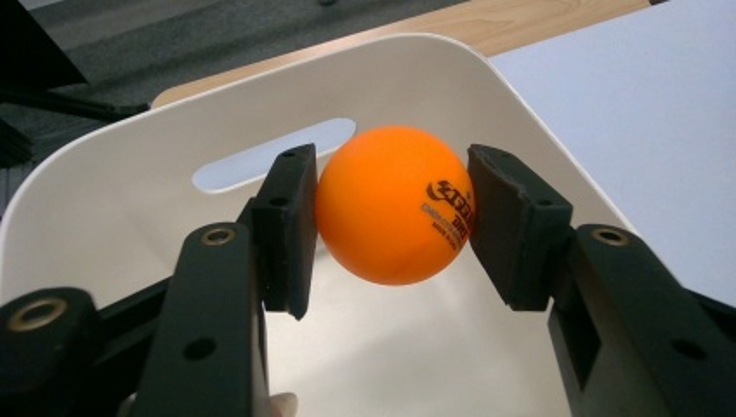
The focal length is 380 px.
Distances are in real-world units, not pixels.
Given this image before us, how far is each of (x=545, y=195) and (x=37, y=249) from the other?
164 mm

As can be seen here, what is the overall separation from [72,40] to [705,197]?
1.83m

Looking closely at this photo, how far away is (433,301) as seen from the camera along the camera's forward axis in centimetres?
24.8

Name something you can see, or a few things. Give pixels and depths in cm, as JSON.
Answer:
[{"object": "orange ball", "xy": [394, 205], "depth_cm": 9.5}]

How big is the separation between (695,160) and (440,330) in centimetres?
24.7

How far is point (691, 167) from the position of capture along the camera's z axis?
0.956 ft

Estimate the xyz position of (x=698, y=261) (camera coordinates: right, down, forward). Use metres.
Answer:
(0.229, 0.037, 0.259)

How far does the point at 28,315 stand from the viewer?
0.198 ft

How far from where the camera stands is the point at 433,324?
24.3 cm

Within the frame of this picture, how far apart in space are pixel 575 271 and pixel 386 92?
12.7cm

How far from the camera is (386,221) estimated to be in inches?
3.76

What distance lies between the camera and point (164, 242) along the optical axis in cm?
18.9

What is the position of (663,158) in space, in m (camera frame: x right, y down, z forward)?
(0.234, -0.039, 0.296)

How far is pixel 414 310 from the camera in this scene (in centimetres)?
24.7

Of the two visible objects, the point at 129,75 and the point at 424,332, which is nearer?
the point at 424,332

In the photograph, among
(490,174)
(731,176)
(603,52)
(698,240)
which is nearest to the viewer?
(490,174)

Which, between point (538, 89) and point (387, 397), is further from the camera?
point (538, 89)

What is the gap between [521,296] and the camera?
0.293 feet
